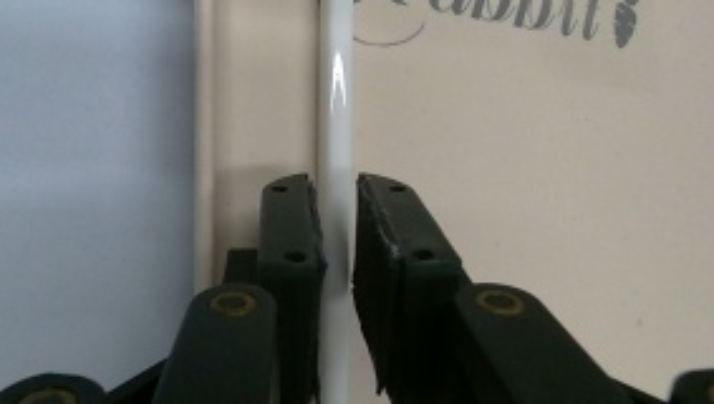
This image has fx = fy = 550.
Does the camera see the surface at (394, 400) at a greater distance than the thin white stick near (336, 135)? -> no
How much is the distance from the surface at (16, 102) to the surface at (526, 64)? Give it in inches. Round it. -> 5 in
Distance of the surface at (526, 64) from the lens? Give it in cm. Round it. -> 15 cm
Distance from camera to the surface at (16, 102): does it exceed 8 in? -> no
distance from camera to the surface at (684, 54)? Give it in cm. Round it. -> 18 cm
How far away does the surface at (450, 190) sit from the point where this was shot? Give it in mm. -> 129 mm
